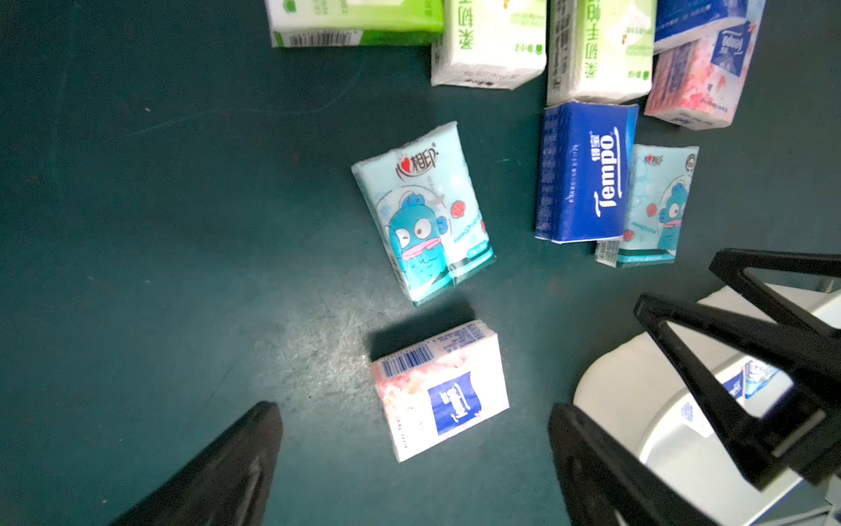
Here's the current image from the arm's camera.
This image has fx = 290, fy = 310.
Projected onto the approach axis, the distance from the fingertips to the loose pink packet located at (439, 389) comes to 51 mm.
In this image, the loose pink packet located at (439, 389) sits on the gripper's right.
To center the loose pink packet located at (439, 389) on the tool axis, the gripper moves 12 mm right and 46 mm down.
